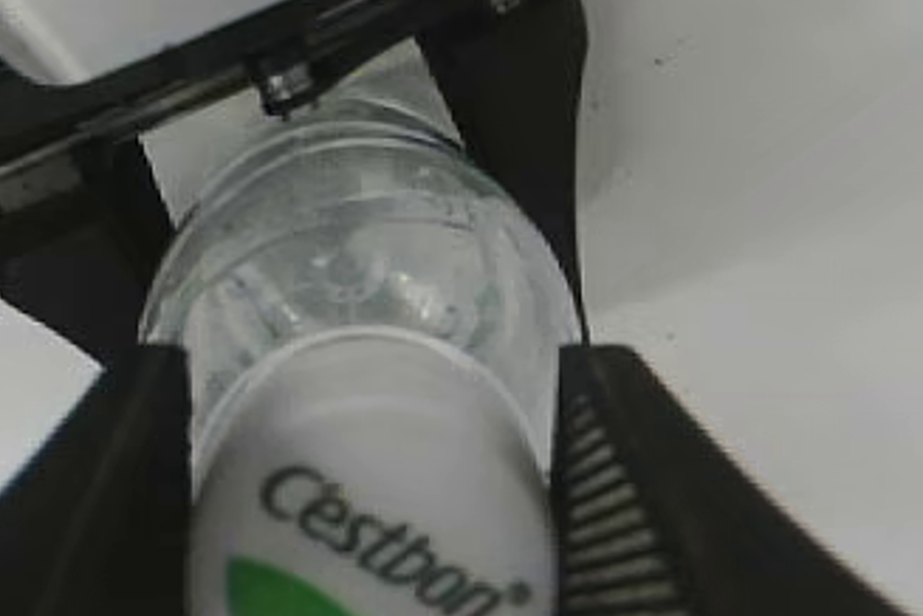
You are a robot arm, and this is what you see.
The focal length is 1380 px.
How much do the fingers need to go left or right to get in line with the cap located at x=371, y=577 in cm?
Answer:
Left: 0.1 centimetres.
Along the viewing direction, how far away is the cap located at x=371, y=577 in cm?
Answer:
10.1 centimetres.
